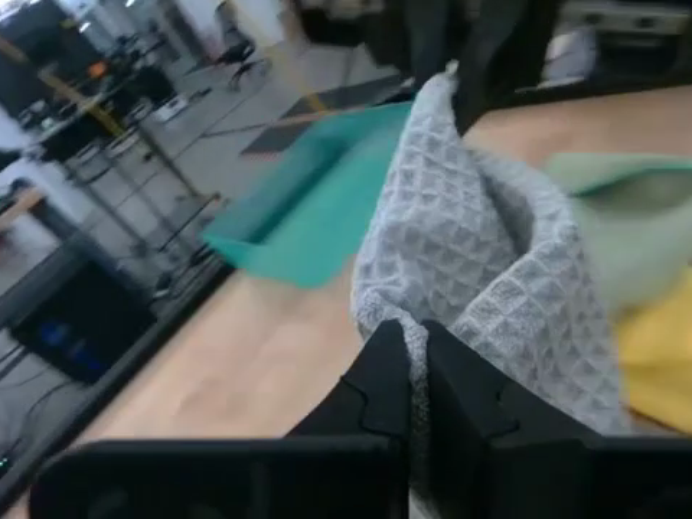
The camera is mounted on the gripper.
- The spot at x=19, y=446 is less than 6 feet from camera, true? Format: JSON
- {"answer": false}
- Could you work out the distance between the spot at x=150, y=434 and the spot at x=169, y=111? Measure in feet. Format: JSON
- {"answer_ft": 18}
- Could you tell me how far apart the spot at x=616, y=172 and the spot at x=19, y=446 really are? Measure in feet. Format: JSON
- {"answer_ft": 10}
